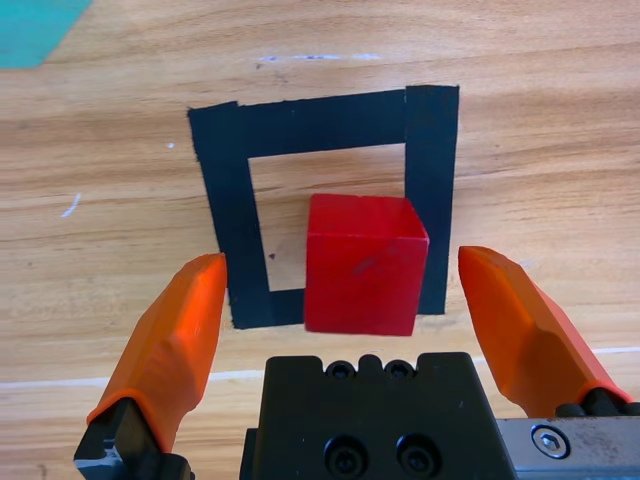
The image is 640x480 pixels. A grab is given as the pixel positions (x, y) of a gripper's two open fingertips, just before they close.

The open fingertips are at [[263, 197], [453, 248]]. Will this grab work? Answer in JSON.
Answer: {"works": true}

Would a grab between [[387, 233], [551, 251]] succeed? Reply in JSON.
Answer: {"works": false, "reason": "finger_hits_object"}

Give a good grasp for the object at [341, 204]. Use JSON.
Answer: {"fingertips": [[279, 246], [432, 253]]}

